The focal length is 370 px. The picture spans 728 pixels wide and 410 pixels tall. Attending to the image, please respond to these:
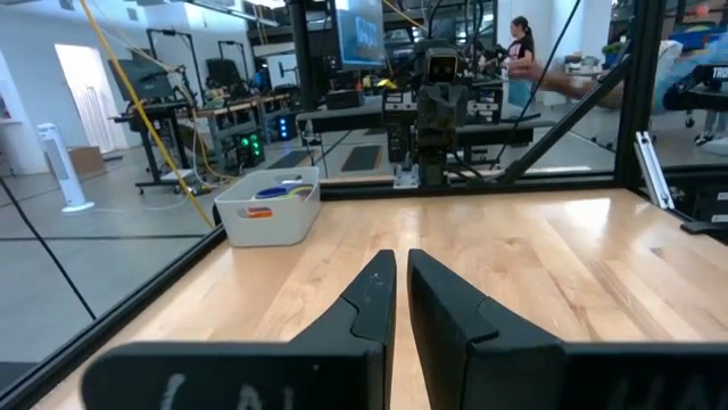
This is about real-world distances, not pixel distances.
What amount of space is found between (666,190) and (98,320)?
2.709 feet

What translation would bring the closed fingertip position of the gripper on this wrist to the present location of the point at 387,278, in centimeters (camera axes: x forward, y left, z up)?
(-2.4, 0.5, 0.3)

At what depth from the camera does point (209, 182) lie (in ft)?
14.195

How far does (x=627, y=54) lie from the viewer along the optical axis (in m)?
0.619

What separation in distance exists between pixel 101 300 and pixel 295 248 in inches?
88.53

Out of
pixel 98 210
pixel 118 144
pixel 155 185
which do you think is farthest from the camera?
pixel 118 144

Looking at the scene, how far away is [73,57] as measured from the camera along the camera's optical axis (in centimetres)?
479.1

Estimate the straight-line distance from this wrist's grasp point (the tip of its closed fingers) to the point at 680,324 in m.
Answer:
0.371

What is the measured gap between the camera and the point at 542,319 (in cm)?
36.2

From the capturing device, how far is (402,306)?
1.327 ft

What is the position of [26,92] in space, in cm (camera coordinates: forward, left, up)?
(446.2, 416.3, 141.4)

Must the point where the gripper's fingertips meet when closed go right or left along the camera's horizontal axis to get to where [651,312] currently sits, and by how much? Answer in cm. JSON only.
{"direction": "right", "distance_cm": 26.7}

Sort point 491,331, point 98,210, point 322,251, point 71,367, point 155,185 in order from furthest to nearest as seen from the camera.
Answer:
1. point 155,185
2. point 98,210
3. point 322,251
4. point 71,367
5. point 491,331

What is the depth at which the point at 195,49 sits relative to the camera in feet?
16.241

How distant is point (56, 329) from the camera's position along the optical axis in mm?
1945

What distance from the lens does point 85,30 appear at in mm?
4950

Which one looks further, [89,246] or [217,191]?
[217,191]

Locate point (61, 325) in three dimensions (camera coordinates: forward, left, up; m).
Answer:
(1.987, 1.665, -0.635)

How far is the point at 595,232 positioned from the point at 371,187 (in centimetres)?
42.5

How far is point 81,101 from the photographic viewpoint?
16.059ft

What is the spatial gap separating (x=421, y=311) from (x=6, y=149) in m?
6.444

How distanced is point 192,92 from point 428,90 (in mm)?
4520

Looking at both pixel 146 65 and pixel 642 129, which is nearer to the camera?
pixel 642 129

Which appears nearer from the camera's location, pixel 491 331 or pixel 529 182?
pixel 491 331

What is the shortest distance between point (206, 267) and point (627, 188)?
746 millimetres

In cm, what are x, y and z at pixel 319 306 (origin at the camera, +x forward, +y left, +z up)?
(42.0, 5.5, -11.2)

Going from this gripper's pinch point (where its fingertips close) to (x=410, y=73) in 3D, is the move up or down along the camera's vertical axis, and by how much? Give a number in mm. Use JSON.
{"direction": "up", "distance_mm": 248}
